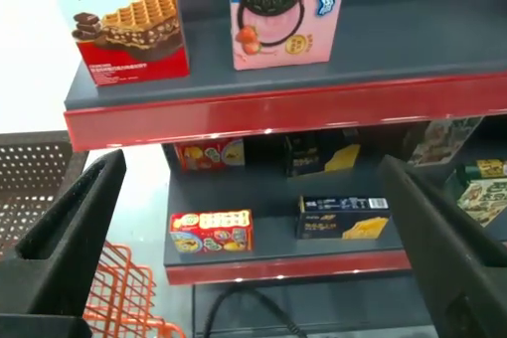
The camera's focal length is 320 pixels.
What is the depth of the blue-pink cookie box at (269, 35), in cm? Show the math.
Physical size: about 9.4 cm
Endpoints: (231, 35), (334, 35)
Size in pixels = 334 - 231 = 103 px
Depth = focal length * physical size / size in pixels = 320 * 9.4 / 103 = 29.2 cm
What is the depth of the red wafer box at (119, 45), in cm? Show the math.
Physical size: about 9.2 cm
Endpoints: (81, 52), (182, 35)
Size in pixels = sqrt((182 - 81)^2 + (52 - 35)^2) = 102 px
Depth = focal length * physical size / size in pixels = 320 * 9.2 / 102 = 28.9 cm
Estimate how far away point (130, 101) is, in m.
0.306
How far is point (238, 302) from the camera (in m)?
1.073
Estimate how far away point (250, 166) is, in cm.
78.3
